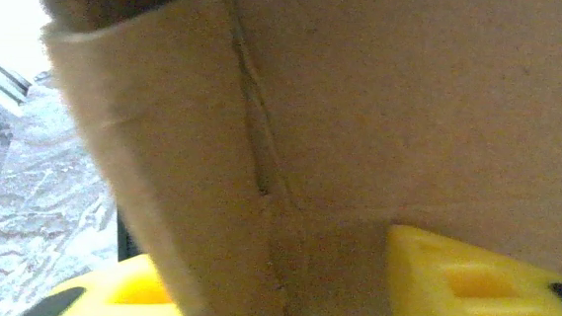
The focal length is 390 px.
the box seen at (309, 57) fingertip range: 4.6 cm.
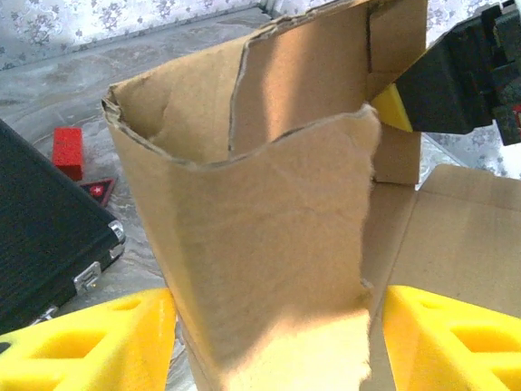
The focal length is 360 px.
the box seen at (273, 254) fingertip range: 2.8 cm.
